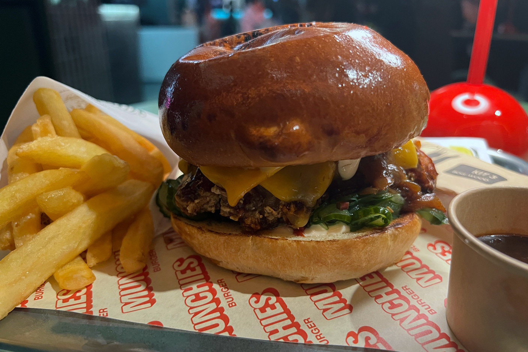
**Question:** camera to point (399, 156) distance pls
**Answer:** 23.0 cm.

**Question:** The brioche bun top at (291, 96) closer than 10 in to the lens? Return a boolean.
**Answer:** True

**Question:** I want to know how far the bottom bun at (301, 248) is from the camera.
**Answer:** 20.6 cm.

